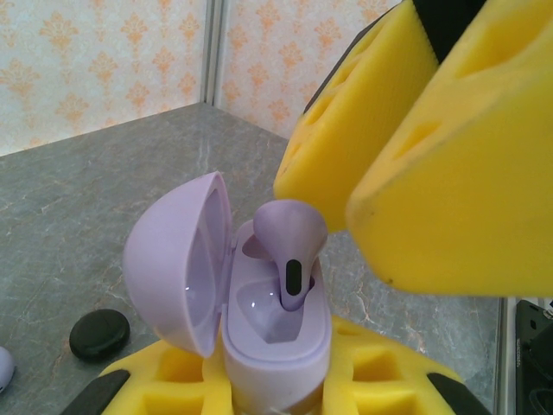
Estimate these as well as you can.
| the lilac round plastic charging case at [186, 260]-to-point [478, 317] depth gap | 37.7 cm |
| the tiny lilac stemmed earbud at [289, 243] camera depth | 6.8 cm |
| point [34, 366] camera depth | 28.6 cm |
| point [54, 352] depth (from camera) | 29.7 cm |
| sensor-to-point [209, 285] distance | 6.6 cm |
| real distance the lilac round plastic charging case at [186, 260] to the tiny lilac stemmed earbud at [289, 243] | 2.2 cm |
